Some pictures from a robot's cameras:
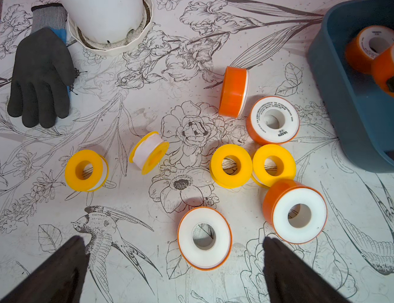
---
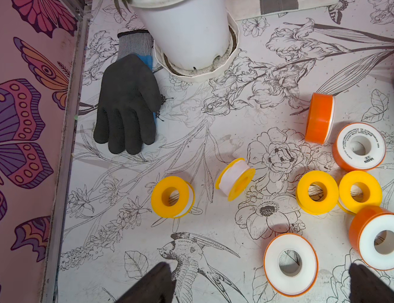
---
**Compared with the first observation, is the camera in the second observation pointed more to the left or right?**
left

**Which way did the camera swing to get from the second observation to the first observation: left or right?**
right

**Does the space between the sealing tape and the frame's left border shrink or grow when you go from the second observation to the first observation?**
shrink

